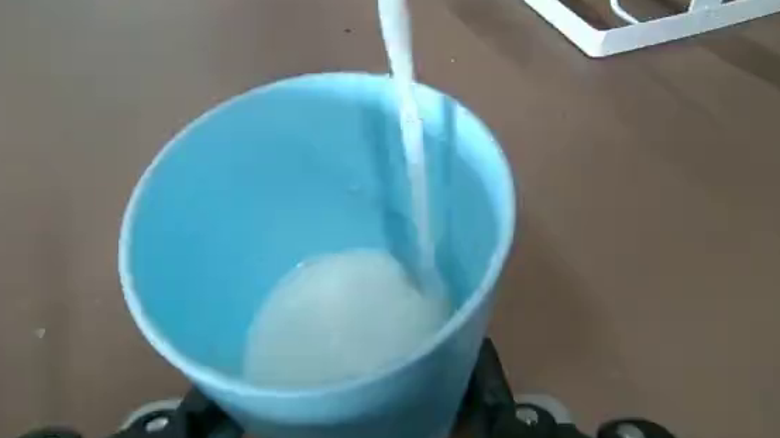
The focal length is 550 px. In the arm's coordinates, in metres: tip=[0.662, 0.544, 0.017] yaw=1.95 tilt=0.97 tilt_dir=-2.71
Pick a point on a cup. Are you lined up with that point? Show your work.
Cup: pixel (227, 235)
Going straight down, the gripper lands at: (361, 356)
Gap right in the image ~ -0.027 m
Gap up in the image ~ 0.008 m
Image right, in the arm's axes = (cos(yaw), sin(yaw)) = (cos(1.95), sin(1.95)) = (-0.370, 0.929)
Image up, in the arm's axes = (-sin(yaw), cos(yaw)) = (-0.929, -0.370)
Move = gap right * image right + gap up * image up = -0.027 * (-0.370, 0.929) + 0.008 * (-0.929, -0.370) = (0.003, -0.028) m
Goal = tip + move = (0.662, 0.544) + (0.003, -0.028) = (0.665, 0.516) m
Length of the move = sqrt(0.003**2 + (-0.028)**2) = 0.028 m
Lined up (within 0.02 m)? 0.028 >= 0.02, so no
